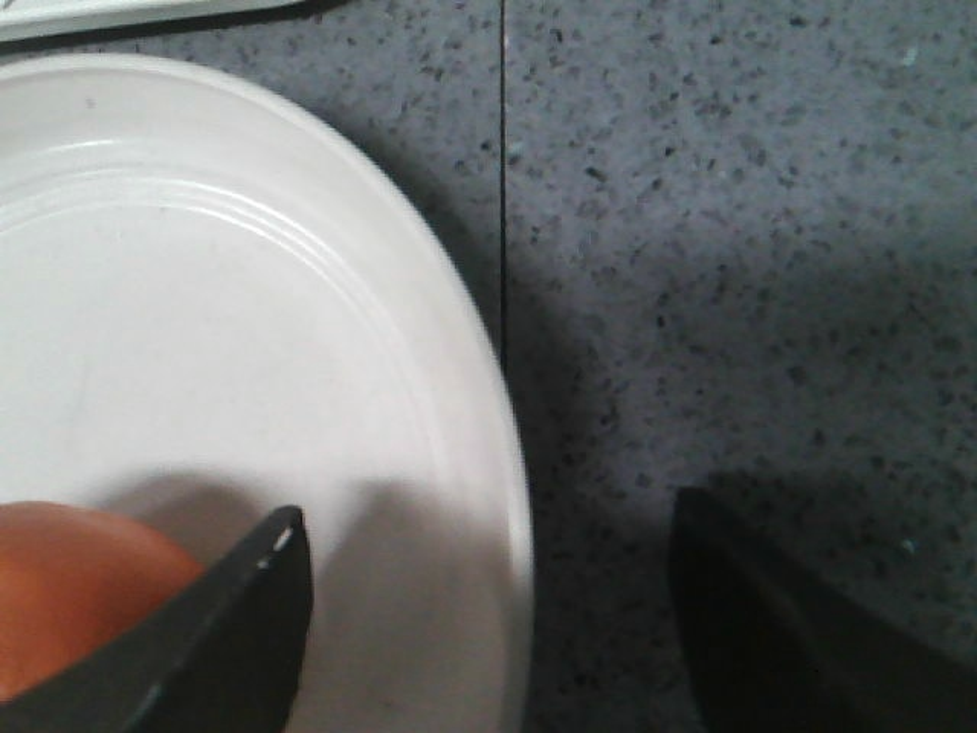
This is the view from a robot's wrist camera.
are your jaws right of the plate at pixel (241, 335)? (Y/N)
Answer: Y
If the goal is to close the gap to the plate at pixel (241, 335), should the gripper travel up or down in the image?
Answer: up
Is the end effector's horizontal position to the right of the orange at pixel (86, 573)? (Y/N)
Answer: Y
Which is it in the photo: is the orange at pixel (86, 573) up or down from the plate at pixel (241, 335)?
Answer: down
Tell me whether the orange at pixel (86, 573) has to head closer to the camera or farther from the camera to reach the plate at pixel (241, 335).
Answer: farther
